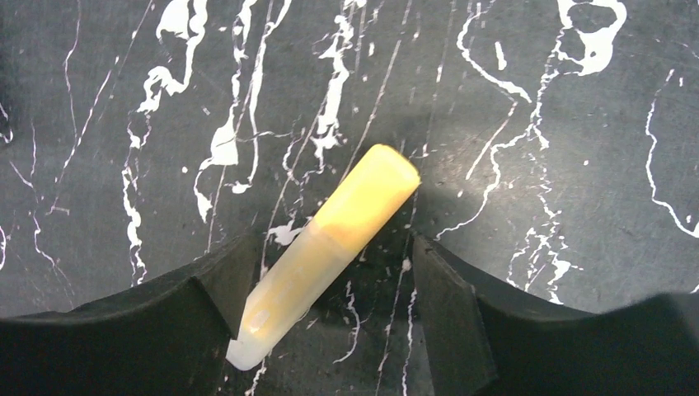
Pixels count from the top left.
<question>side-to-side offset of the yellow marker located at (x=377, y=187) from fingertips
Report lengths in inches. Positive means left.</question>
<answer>-0.7</answer>
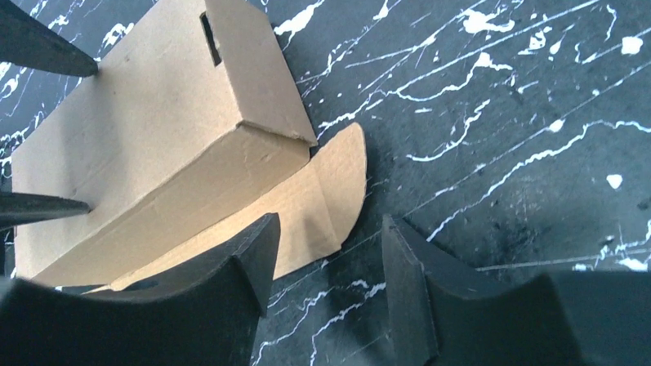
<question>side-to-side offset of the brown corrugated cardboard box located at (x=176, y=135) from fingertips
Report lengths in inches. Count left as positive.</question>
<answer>2.5</answer>
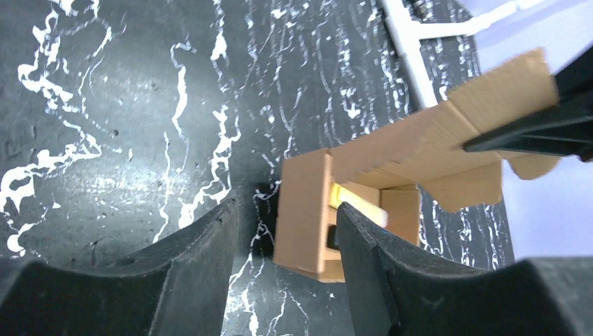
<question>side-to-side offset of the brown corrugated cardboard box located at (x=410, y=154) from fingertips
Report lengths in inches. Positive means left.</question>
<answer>-3.2</answer>
